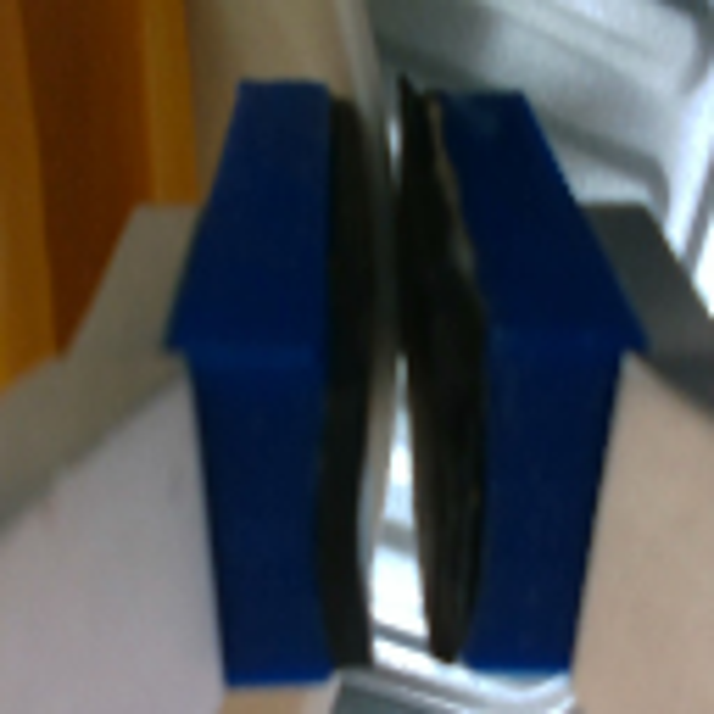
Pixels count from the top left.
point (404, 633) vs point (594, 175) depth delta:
4.0 centimeters
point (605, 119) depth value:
19.7 centimeters
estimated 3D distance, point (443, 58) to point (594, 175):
5.0 centimeters
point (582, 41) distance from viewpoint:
19.3 centimeters
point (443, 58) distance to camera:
19.3 centimeters
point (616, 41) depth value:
19.4 centimeters
